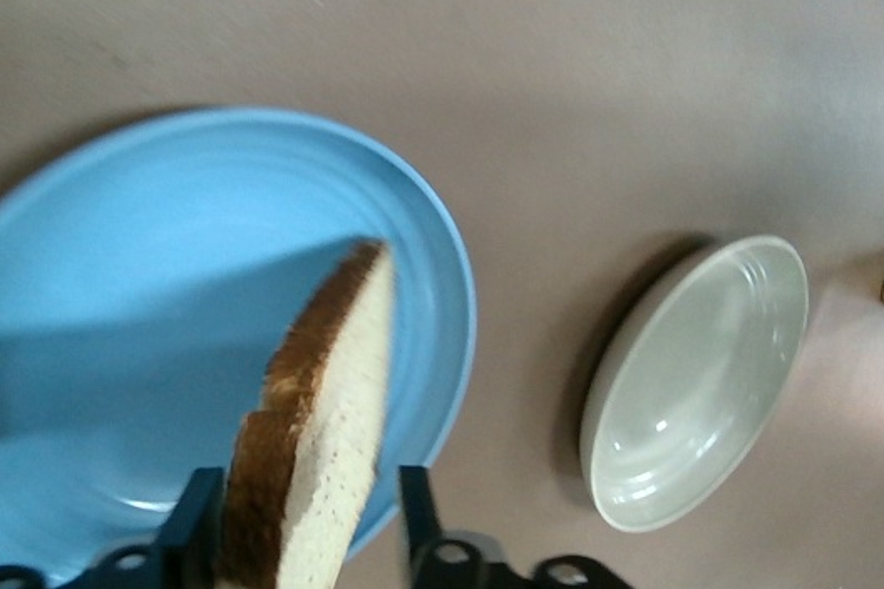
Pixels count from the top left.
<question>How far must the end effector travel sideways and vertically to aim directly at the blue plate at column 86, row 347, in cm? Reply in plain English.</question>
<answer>I'd say 7.5 centimeters to the left and 3.0 centimeters up.</answer>
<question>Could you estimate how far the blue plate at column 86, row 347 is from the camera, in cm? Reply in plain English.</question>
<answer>Approximately 20.5 centimeters.</answer>
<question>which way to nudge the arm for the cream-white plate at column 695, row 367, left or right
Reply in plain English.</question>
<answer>Looks like right.</answer>
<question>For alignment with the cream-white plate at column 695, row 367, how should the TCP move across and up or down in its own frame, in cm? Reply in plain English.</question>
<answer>The alignment correction needed for the cream-white plate at column 695, row 367 in the gripper's own frame is 23.1 centimeters to the right and 3.1 centimeters down.</answer>
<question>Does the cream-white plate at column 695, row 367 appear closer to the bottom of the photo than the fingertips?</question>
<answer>No.</answer>
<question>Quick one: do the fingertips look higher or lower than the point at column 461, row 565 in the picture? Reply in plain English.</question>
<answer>In the picture, the fingertips appear higher than the point at column 461, row 565.</answer>
